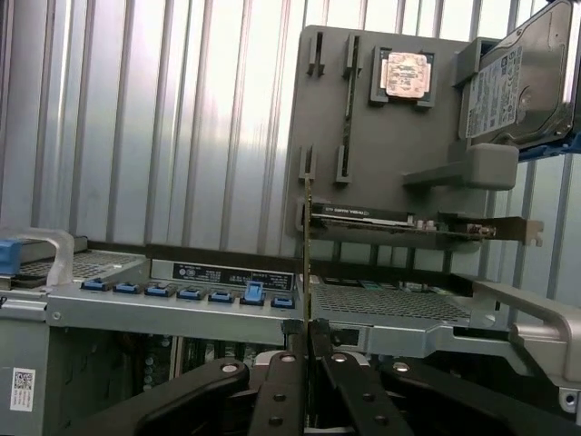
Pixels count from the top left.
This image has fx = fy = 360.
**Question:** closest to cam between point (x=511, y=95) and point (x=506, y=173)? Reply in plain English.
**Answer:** Between point (x=511, y=95) and point (x=506, y=173), the lens is nearest to point (x=506, y=173).

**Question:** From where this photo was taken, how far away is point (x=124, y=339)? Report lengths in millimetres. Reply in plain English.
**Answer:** Point (x=124, y=339) is at a depth of 292mm.

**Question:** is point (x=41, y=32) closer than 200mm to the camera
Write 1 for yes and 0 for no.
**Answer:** 0

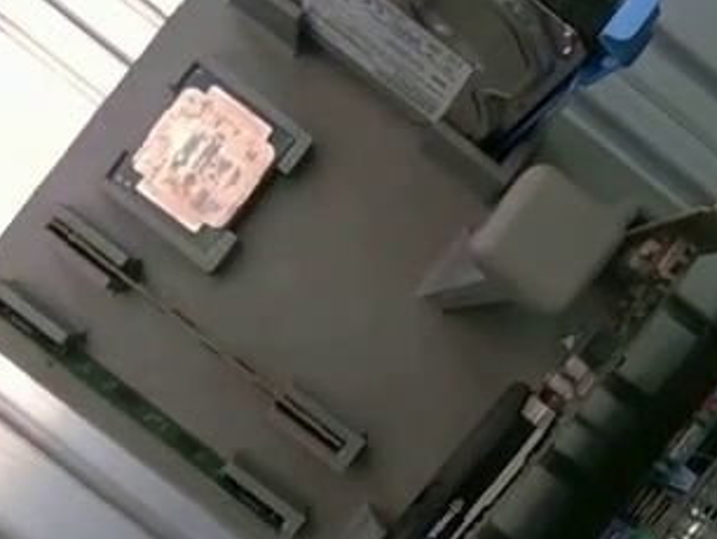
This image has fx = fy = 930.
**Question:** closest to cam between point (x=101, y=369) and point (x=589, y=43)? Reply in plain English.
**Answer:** Between point (x=101, y=369) and point (x=589, y=43), the lens is nearest to point (x=589, y=43).

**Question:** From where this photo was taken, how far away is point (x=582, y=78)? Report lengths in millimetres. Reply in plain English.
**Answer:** Point (x=582, y=78) is at a depth of 240mm.

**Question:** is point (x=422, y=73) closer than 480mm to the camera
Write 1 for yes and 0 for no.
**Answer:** 1

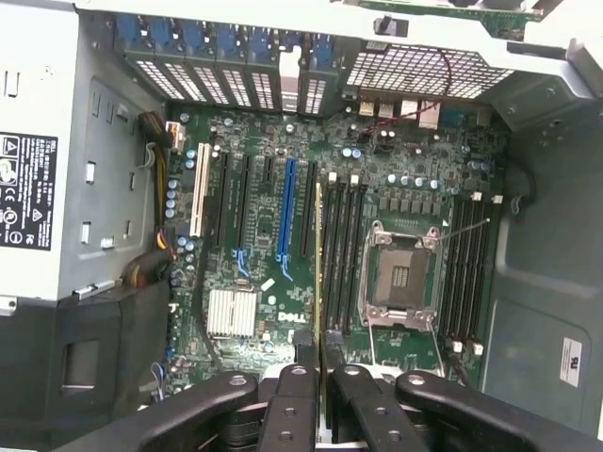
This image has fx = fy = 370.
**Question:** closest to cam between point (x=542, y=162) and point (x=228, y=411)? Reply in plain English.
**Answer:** Between point (x=542, y=162) and point (x=228, y=411), the lens is nearest to point (x=228, y=411).

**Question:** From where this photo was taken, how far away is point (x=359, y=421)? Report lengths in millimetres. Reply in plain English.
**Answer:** Point (x=359, y=421) is at a depth of 81mm.

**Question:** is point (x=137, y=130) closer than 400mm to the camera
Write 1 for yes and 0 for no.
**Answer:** 1

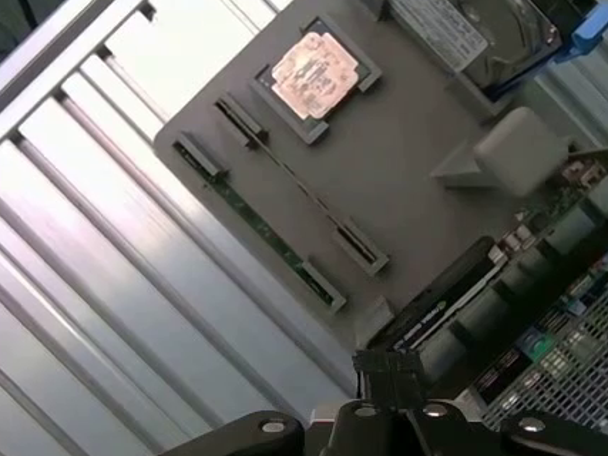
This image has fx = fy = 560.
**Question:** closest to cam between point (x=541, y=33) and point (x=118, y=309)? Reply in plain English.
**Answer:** Between point (x=541, y=33) and point (x=118, y=309), the lens is nearest to point (x=541, y=33).

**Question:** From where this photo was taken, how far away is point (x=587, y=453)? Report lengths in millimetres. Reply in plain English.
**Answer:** Point (x=587, y=453) is at a depth of 92mm.

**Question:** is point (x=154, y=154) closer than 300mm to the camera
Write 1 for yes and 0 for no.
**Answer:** 0

